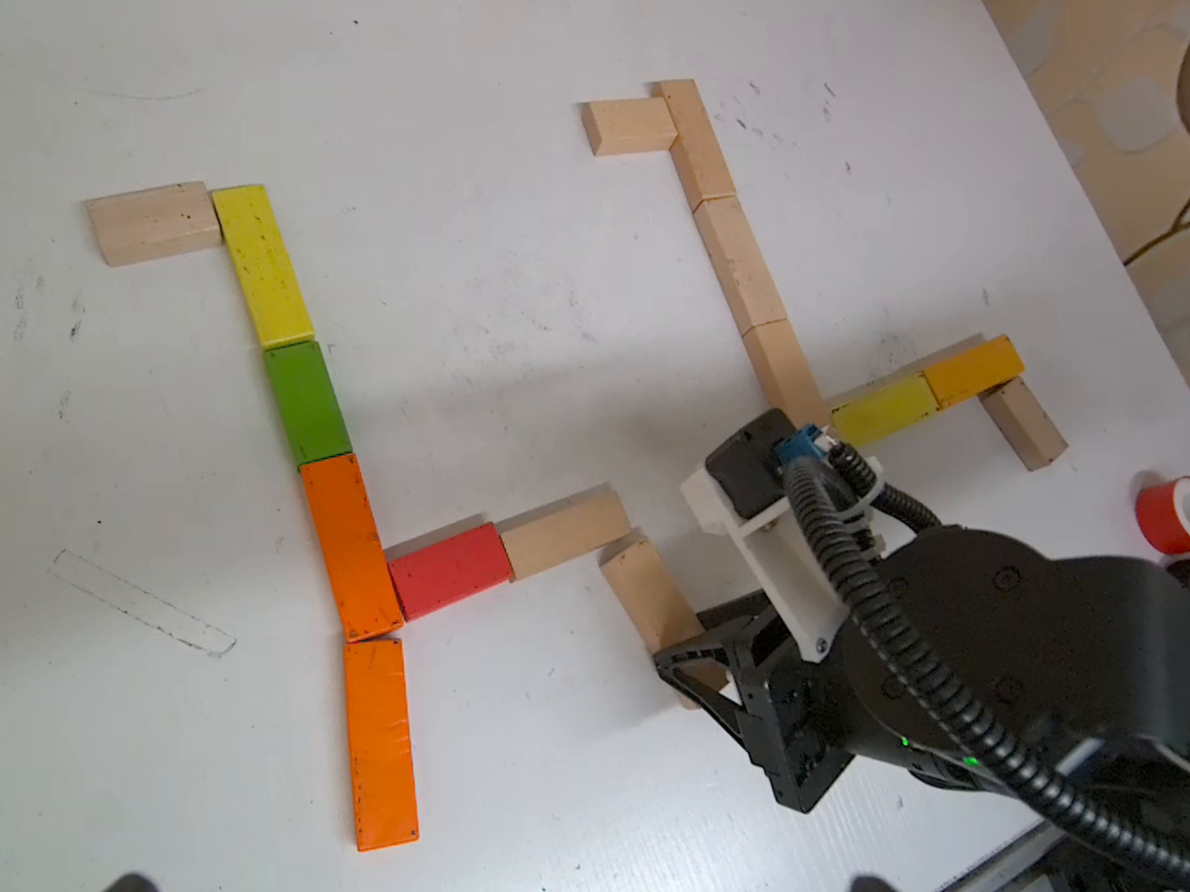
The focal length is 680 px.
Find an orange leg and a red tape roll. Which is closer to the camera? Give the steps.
Orange leg: pixel (382, 746), depth ≈ 31.9 cm
Red tape roll: pixel (1178, 513), depth ≈ 47.9 cm
Compare the depths: 31.9 < 47.9
Answer: orange leg
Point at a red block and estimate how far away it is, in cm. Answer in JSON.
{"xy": [448, 569], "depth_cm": 34.8}
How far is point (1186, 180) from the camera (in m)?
0.567
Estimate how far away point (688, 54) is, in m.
0.498
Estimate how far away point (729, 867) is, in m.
0.359
